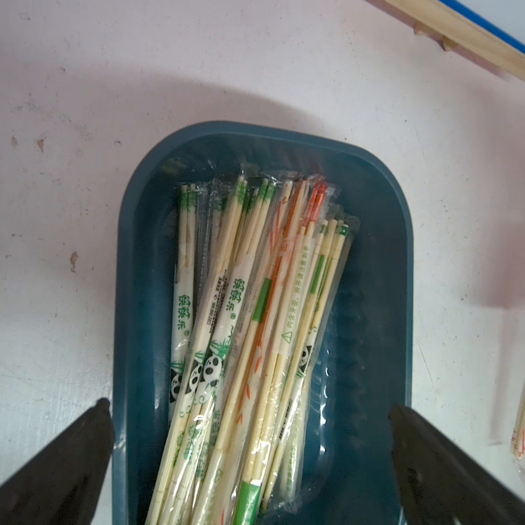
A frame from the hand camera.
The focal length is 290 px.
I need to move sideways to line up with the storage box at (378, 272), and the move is 8.8 centimetres right.
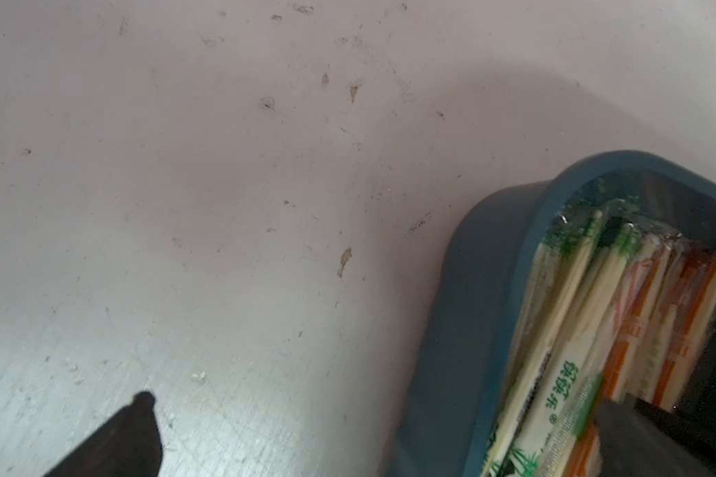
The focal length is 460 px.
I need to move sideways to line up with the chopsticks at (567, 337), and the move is 8.2 centimetres right.
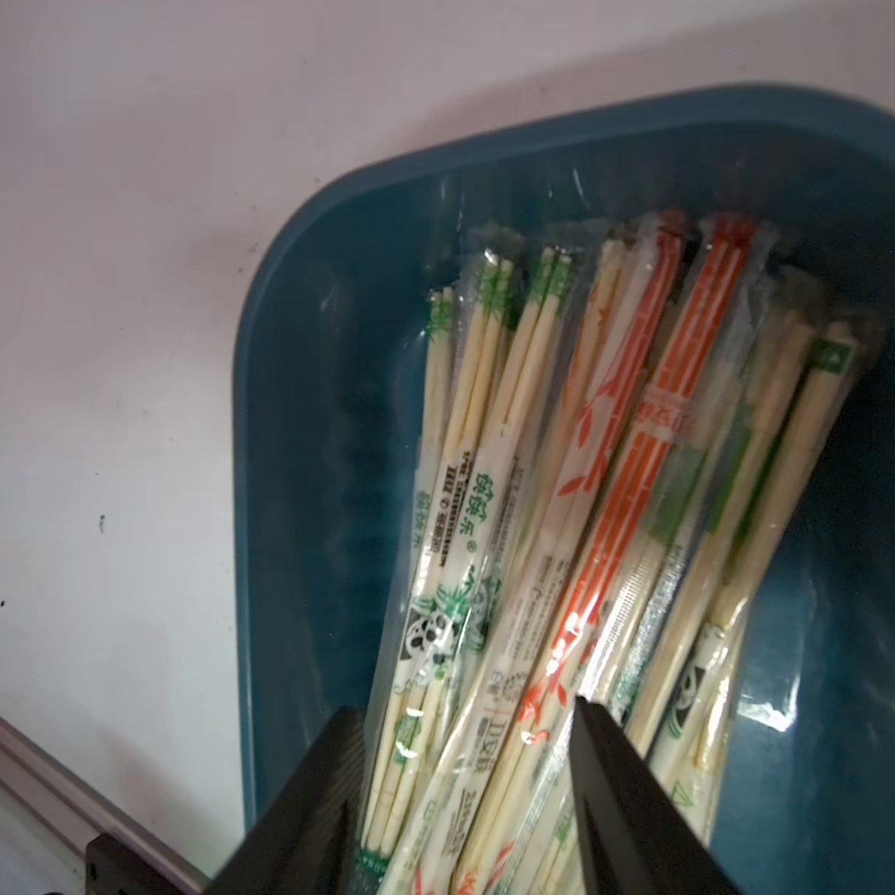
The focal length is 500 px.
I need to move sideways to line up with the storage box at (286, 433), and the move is 6.3 centimetres left.
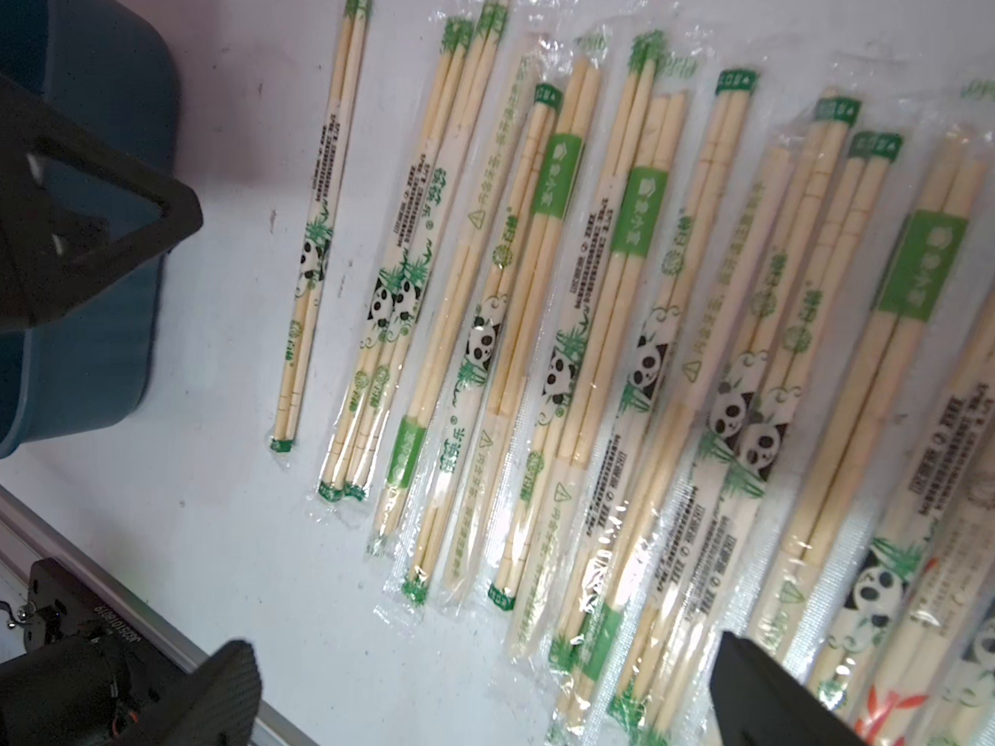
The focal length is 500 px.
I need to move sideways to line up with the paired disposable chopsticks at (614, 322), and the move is 4.0 centimetres right.
